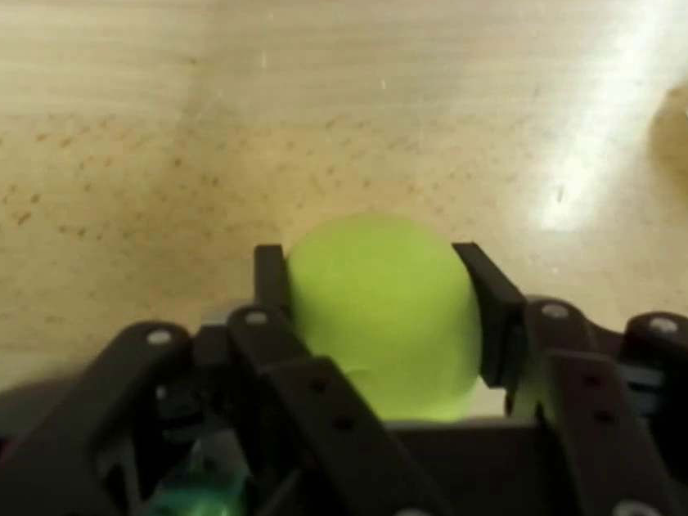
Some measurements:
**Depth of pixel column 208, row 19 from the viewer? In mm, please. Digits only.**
182

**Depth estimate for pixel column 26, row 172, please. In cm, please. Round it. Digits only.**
19

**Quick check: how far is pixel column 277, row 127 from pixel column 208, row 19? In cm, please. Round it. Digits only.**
4

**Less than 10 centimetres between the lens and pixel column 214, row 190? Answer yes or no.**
no

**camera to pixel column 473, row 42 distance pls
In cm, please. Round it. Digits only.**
20

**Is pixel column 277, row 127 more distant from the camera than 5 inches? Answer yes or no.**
yes

